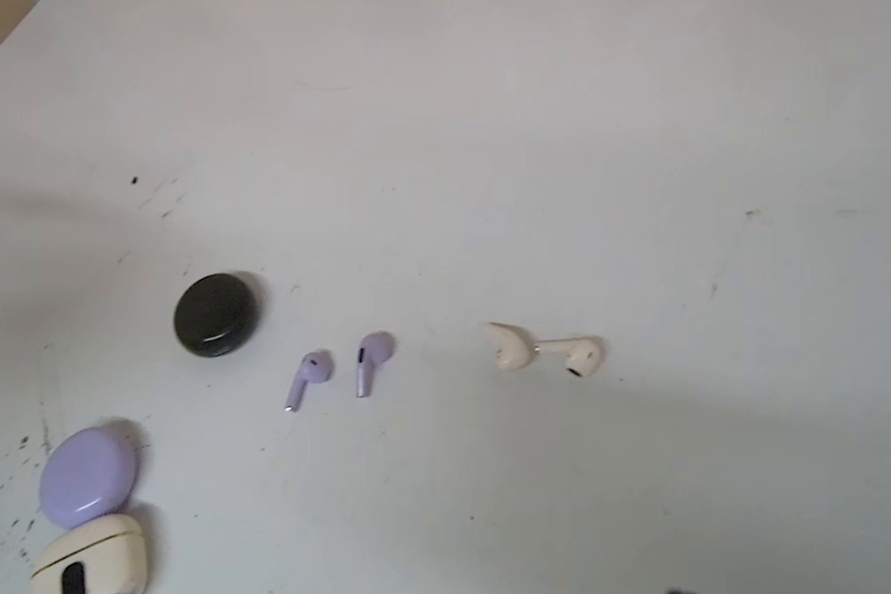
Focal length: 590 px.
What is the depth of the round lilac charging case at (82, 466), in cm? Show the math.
Physical size: about 4.5 cm
Endpoints: (71, 435), (101, 515)
Size in pixels = sqrt((101 - 71)^2 + (515 - 435)^2) = 85 px
Depth = focal length * physical size / size in pixels = 590 * 4.5 / 85 = 31.2 cm
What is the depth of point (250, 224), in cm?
39.8
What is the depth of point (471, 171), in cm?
37.9
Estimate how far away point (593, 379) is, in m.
0.29
